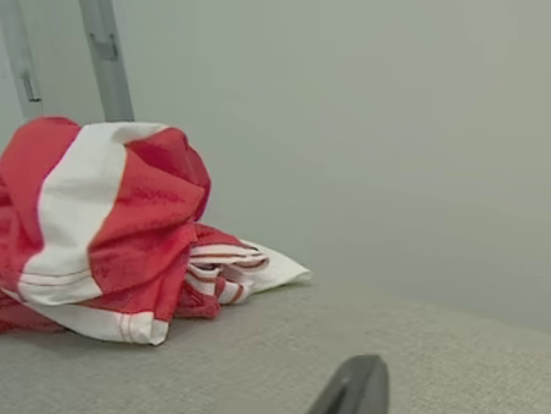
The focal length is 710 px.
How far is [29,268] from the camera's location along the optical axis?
445mm

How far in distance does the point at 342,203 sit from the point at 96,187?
18.52 inches

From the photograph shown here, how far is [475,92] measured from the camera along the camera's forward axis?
0.74 meters

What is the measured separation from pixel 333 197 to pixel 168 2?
0.34 m

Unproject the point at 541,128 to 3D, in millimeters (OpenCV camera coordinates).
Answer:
(262, -84, 691)

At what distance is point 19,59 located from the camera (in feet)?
3.53

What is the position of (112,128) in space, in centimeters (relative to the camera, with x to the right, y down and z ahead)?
(-9.7, -4.7, 51.0)

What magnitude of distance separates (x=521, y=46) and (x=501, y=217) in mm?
178

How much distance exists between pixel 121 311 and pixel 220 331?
0.06m

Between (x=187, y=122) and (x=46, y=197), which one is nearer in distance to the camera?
(x=46, y=197)

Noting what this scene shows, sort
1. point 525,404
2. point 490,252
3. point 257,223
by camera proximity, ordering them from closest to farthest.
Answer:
point 525,404, point 490,252, point 257,223

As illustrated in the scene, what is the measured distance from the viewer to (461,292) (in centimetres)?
81.0

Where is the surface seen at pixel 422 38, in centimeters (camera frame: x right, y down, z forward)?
(15.4, -18.0, 77.2)

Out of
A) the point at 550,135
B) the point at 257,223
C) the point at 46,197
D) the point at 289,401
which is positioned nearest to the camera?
the point at 289,401

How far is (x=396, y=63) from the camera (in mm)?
803

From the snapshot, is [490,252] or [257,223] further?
[257,223]

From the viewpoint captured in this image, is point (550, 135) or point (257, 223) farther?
point (257, 223)

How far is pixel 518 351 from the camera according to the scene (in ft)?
1.31

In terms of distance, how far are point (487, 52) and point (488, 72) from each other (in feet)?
0.06

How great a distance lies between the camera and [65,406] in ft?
1.30

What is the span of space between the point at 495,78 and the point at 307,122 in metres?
0.27

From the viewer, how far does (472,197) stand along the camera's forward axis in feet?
2.52

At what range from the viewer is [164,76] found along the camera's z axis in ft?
3.55
